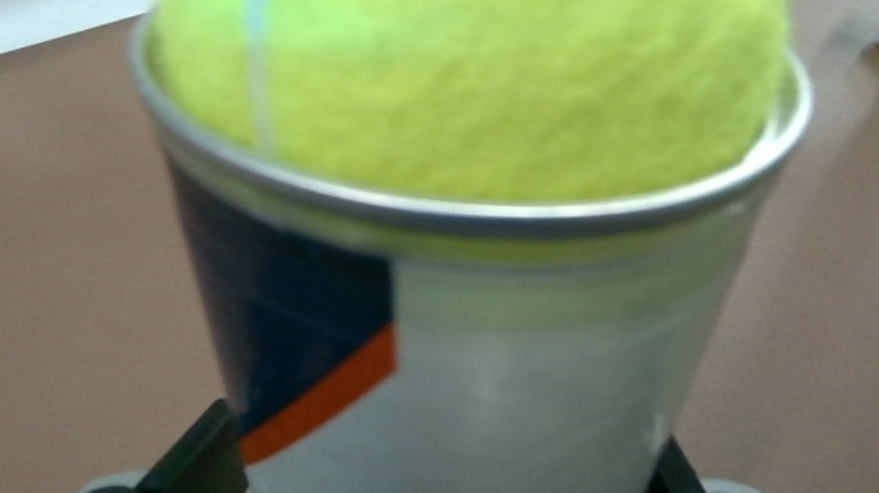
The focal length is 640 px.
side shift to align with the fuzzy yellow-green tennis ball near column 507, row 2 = Right by 0.5 in.
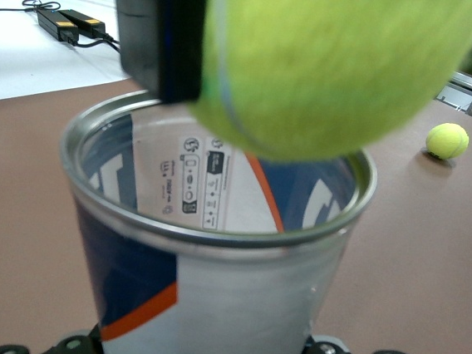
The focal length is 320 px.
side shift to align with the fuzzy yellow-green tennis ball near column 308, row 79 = Right by 1.1 in.
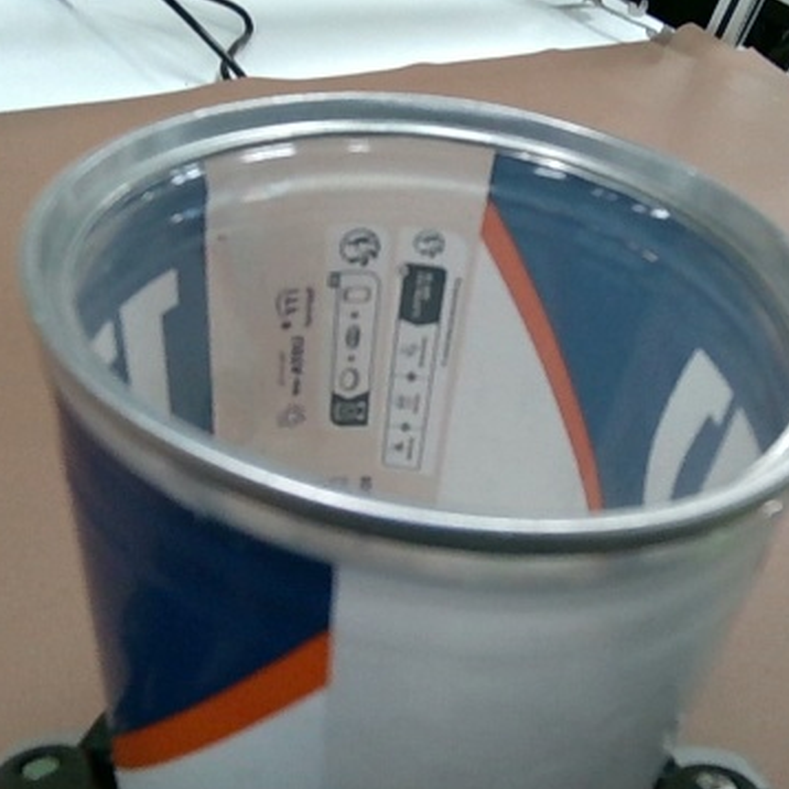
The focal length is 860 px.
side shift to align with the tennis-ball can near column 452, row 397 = Right by 0.5 in.
